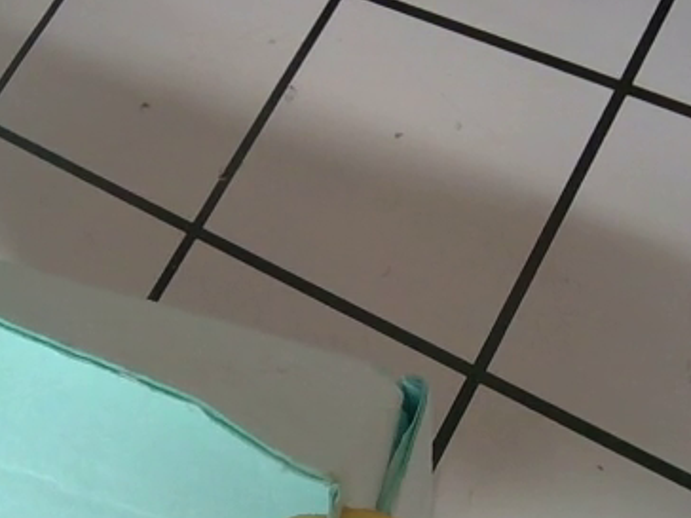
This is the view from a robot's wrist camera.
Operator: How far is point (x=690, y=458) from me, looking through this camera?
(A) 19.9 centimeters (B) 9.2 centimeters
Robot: A
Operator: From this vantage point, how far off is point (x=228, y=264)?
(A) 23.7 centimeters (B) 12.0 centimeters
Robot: A
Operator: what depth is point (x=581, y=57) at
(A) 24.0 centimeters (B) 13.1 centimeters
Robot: A
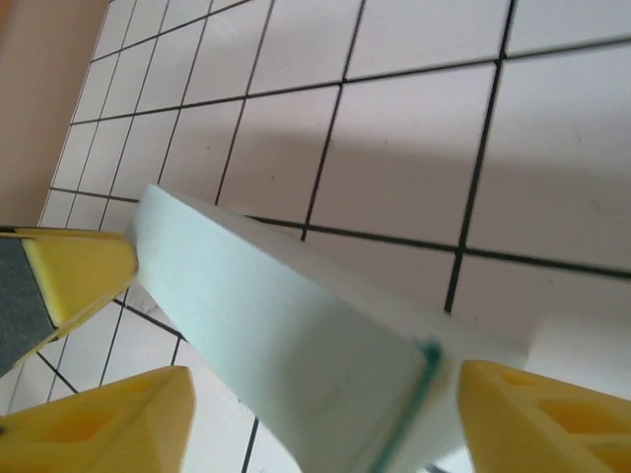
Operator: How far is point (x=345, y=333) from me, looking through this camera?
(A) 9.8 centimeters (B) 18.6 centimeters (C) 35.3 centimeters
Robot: A
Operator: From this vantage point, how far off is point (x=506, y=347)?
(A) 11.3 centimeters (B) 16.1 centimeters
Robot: B
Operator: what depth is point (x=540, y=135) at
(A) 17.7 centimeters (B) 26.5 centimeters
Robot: A
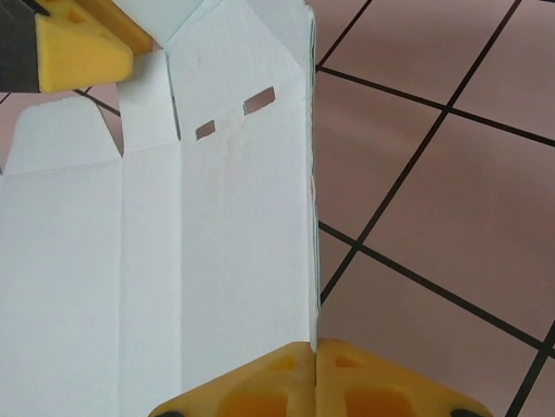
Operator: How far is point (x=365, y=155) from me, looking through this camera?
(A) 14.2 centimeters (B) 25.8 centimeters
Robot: B
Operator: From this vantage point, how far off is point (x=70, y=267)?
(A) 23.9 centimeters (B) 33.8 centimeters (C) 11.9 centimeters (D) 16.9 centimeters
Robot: A
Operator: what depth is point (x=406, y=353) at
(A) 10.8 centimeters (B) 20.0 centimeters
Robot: B
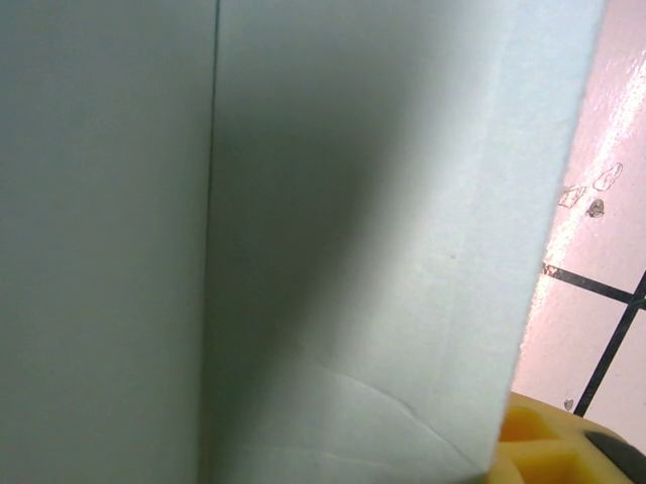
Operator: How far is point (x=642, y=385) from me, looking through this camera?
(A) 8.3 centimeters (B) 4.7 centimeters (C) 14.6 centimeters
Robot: C
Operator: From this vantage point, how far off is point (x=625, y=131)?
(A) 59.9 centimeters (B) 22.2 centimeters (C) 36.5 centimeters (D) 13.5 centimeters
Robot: D
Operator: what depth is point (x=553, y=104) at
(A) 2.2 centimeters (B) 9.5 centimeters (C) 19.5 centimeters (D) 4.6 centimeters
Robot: D
